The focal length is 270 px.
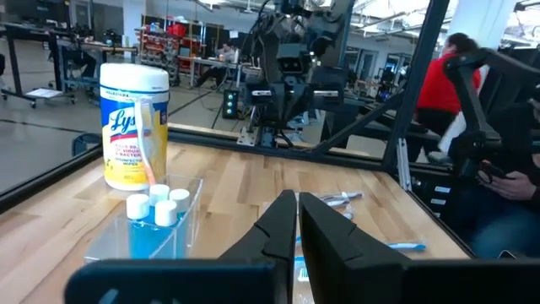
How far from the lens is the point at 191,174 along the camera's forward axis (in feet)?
1.950

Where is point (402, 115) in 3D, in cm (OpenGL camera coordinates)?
(35.2, 10.8, -73.9)

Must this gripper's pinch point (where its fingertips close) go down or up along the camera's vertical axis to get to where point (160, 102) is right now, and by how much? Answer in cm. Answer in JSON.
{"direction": "up", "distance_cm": 11.0}

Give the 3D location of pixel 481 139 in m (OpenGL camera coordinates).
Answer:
(0.587, 0.043, -0.760)

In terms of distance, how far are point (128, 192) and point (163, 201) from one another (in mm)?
222

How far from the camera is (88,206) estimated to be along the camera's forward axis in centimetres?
43.3

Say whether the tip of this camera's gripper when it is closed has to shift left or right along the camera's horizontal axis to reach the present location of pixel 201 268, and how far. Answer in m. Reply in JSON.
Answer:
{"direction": "left", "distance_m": 0.019}

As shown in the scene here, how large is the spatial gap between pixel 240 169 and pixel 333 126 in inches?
25.36

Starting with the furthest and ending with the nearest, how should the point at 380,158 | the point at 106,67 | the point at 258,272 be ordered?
the point at 380,158 → the point at 106,67 → the point at 258,272

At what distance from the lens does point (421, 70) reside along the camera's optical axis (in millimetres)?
672

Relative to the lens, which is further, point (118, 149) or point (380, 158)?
point (380, 158)

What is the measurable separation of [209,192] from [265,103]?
0.215 meters

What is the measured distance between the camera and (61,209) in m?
0.413

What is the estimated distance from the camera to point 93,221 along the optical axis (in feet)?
1.316

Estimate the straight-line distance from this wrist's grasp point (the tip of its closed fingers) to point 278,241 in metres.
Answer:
0.045

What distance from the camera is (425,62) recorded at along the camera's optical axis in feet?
2.166

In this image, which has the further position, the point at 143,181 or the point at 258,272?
the point at 143,181

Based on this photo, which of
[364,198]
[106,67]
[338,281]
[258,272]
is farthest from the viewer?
[364,198]

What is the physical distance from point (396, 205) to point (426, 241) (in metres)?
0.126

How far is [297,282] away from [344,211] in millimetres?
227

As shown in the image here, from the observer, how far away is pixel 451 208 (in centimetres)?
84.1

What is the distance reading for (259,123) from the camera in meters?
0.774

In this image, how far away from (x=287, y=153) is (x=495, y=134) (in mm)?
580

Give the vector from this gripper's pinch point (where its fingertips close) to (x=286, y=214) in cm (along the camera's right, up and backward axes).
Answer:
(-0.6, 0.1, 2.7)

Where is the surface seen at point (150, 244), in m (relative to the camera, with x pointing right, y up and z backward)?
(-0.137, -0.101, -0.306)

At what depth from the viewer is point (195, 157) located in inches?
26.86

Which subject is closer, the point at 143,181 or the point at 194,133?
the point at 143,181
